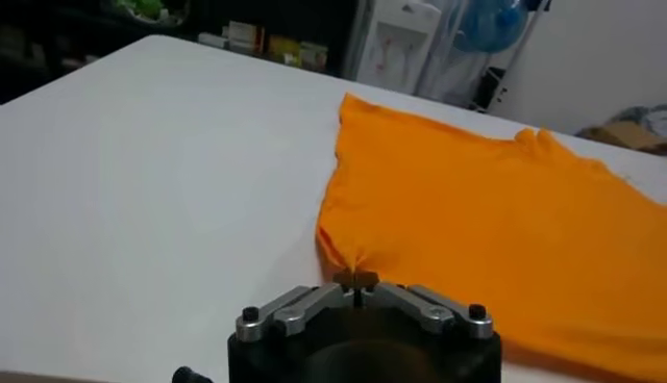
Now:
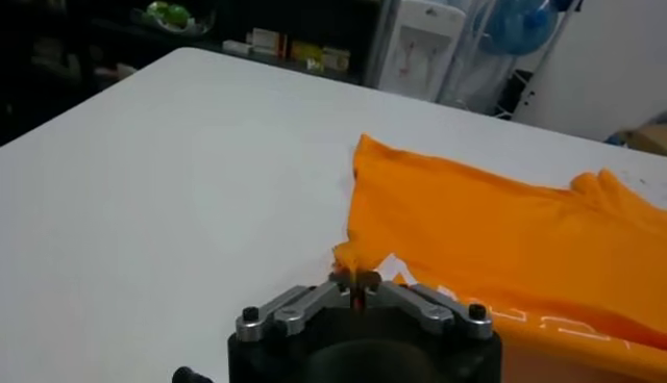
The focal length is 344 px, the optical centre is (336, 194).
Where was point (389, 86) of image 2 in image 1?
[366, 80]
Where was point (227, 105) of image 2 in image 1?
[199, 92]
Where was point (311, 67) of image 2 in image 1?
[288, 61]
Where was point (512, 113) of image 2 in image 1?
[485, 109]
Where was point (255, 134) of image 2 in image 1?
[227, 121]
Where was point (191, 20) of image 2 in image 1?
[164, 11]
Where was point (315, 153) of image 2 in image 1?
[287, 140]
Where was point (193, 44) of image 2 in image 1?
[165, 33]
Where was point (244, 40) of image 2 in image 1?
[220, 33]
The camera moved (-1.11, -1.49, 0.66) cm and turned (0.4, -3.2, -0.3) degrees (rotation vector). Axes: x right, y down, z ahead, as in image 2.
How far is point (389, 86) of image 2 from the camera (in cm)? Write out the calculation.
Match in image 1: (366, 80)
Lens distortion: small
Without the rotation = (366, 80) rotated by (-0.4, 3.2, 0.3) degrees = (386, 82)
Shift in y = 82 − 86 = -4 px, too small to triangulate
Depth by eye ≈ 165.4 cm
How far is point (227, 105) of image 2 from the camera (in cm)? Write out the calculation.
Match in image 1: (199, 92)
Lens distortion: small
Without the rotation = (199, 92) rotated by (-0.4, 3.2, 0.3) degrees = (222, 96)
Shift in y = 96 − 105 = -9 px, too small to triangulate
Depth by eye ≈ 49.3 cm
